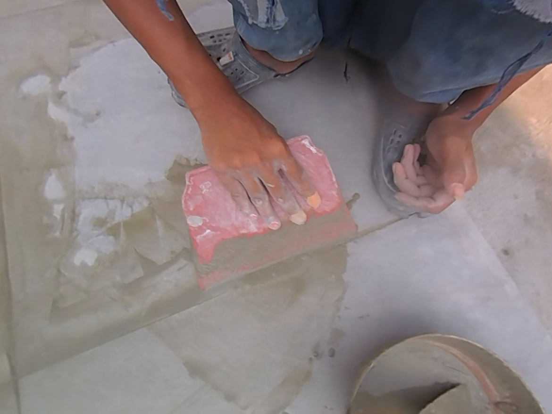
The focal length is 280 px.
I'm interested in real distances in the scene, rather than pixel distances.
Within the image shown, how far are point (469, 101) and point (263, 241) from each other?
0.949 feet

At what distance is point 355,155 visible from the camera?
423 mm

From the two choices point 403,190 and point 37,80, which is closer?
point 403,190

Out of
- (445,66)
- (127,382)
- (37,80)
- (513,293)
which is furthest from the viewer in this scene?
(37,80)

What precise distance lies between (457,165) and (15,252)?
0.540 m

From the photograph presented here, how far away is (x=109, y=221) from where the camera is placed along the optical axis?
1.244 feet

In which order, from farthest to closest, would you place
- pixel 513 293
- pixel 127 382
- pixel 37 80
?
pixel 37 80 → pixel 513 293 → pixel 127 382

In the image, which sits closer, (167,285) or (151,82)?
(167,285)

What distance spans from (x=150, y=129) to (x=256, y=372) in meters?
0.374

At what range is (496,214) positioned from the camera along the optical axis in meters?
0.395

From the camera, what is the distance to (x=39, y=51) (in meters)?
0.481

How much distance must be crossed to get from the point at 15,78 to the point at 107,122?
18.5cm

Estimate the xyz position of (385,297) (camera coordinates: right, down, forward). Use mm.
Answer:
(138, 114, 351)

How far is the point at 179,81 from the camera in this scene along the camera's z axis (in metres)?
0.291

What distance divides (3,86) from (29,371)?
0.435 m

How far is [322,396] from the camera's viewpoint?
1.043 feet

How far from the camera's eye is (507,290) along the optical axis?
0.358 metres

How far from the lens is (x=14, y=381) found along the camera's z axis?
12.33 inches

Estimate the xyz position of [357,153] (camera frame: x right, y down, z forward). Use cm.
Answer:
(12.4, -8.2, 42.4)

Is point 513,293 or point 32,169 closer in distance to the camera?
point 513,293

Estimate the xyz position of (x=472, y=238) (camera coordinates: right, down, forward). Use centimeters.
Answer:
(27.0, 4.3, 38.2)

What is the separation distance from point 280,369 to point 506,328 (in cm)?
28.5

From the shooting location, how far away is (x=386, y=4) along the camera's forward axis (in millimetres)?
308
